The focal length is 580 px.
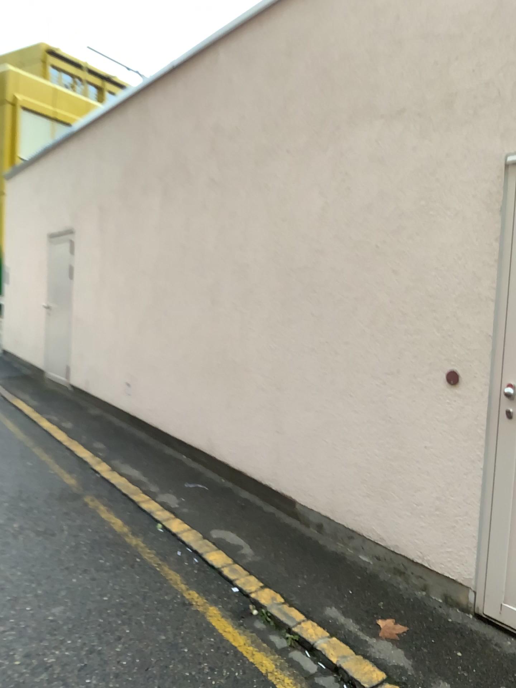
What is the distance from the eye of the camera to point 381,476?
3.13m

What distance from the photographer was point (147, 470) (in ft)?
15.1

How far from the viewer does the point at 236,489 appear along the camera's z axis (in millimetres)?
4234

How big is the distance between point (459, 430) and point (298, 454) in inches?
49.2

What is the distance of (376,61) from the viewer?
322 cm

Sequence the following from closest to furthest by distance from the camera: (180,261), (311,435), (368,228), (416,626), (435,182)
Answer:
(416,626), (435,182), (368,228), (311,435), (180,261)

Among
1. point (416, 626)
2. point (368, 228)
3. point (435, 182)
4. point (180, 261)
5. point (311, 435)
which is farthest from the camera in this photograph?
point (180, 261)

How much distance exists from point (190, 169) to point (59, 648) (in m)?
3.62

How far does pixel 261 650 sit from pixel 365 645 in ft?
1.47

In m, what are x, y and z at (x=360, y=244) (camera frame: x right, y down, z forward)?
(0.59, -0.52, 3.28)

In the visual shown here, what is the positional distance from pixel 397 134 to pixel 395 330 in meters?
1.05

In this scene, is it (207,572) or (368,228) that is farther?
(368,228)

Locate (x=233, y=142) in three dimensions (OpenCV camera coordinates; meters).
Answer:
(-0.17, -1.45, 4.32)

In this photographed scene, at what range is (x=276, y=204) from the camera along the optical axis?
154 inches

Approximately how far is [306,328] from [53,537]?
1948 millimetres

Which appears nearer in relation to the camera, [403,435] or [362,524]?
[403,435]

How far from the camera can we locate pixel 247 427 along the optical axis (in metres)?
4.17

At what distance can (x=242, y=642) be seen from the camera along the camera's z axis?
2484mm

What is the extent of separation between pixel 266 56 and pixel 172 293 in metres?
2.01

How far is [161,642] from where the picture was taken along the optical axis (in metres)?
2.44

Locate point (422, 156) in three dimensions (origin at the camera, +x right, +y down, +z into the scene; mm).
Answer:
(841, -921, 2939)

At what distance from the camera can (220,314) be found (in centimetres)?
443

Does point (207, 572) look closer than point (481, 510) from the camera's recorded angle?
No
